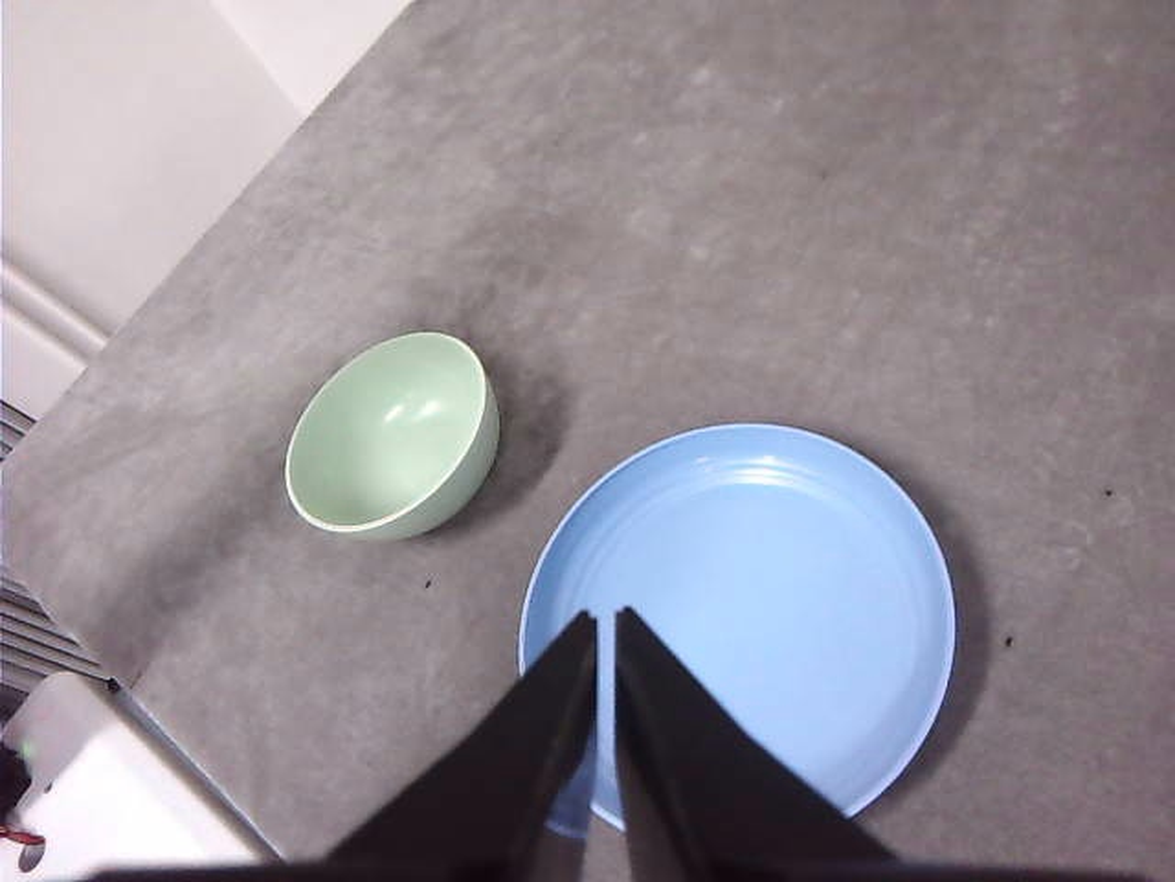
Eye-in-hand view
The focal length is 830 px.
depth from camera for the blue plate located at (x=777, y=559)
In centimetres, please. It's 40cm away.
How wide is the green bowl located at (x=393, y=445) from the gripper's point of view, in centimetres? roughly 14cm
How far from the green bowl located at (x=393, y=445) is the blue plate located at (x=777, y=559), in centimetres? Just about 27cm.
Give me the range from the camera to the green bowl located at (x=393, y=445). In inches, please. 22in.
